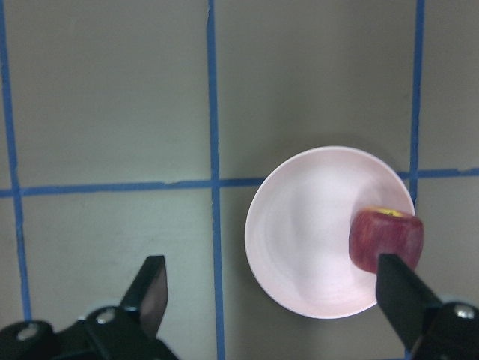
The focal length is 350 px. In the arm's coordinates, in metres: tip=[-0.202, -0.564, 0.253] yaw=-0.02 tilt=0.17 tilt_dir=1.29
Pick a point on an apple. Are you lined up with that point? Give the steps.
Apple: at (382, 230)
Going straight down, the gripper lands at: (251, 203)
Gap right in the picture ≈ 0.131 m
Gap up in the picture ≈ -0.024 m
Picture right, in the arm's axes = (cos(yaw), sin(yaw)) = (cos(-0.02), sin(-0.02)) = (1.000, -0.020)
Picture up, in the arm's axes = (-sin(yaw), cos(yaw)) = (0.020, 1.000)
Move = gap right × picture right + gap up × picture up = 0.131 × (1.000, -0.020) + (-0.024) × (0.020, 1.000) = (0.131, -0.027) m
New position = tip + move = (-0.202, -0.564) + (0.131, -0.027) = (-0.071, -0.591) m
Length of the move = √(0.131² + (-0.027)²) = 0.134 m
Lined up (within 0.02 m)? 0.134 ≥ 0.02, so no
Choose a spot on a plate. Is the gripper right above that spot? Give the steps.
Plate: at (304, 205)
Going straight down, the gripper lands at: (251, 203)
Gap right in the picture ≈ 0.064 m
Gap up in the picture ≈ -0.006 m
Picture right, in the arm's axes = (cos(yaw), sin(yaw)) = (cos(-0.02), sin(-0.02)) = (1.000, -0.020)
Picture up, in the arm's axes = (-sin(yaw), cos(yaw)) = (0.020, 1.000)
Move = gap right × picture right + gap up × picture up = 0.064 × (1.000, -0.020) + (-0.006) × (0.020, 1.000) = (0.064, -0.007) m
New position = tip + move = (-0.202, -0.564) + (0.064, -0.007) = (-0.138, -0.571) m
Length of the move = √(0.064² + (-0.007)²) = 0.064 m
Lined up (within 0.02 m)? 0.064 ≥ 0.02, so no
